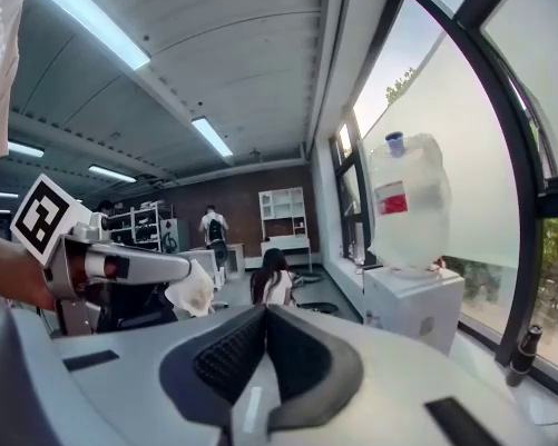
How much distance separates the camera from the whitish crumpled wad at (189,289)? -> Roughly 0.6 feet
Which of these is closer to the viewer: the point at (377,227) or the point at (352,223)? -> The point at (377,227)
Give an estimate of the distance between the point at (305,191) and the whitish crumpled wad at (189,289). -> Roughly 12.9 feet
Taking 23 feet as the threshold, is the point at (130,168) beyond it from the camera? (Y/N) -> N
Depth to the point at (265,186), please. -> Roughly 13.2 feet
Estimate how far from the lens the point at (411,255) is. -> Roughly 1.6 feet
